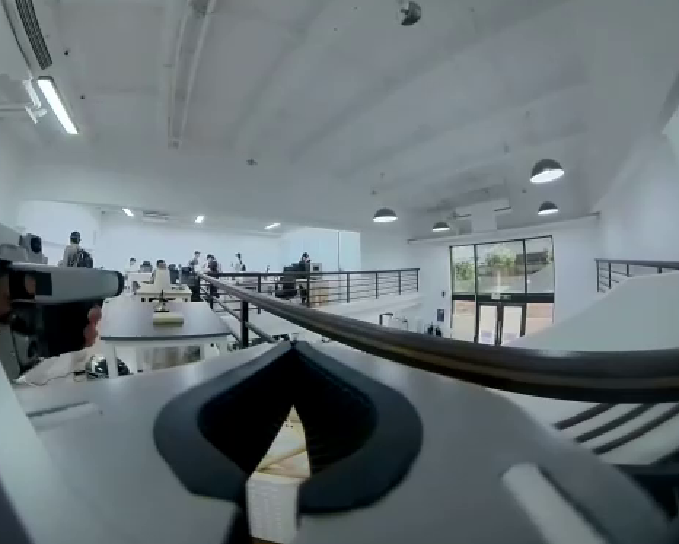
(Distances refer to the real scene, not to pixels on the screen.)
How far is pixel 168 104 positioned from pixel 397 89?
10.722 feet

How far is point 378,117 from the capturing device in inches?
125.39

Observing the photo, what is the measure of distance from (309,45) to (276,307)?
2797mm

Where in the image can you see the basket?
(271, 508)

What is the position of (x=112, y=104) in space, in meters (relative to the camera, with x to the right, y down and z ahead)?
(-3.149, -2.297, 1.540)

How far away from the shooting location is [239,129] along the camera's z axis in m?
3.090

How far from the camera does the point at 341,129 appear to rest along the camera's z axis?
345.8 centimetres

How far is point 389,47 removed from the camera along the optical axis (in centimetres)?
183.4

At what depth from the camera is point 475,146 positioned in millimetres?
3803

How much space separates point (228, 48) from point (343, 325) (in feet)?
9.923

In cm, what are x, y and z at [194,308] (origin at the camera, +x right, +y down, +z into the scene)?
(-137.7, 39.8, 187.1)

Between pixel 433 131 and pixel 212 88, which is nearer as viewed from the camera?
pixel 212 88

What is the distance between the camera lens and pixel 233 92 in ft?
7.319

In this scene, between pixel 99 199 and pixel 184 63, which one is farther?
pixel 99 199

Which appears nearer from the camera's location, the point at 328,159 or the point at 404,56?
the point at 404,56

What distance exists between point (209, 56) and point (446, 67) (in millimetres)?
3021

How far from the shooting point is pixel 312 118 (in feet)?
10.259

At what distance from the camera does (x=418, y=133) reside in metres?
3.584
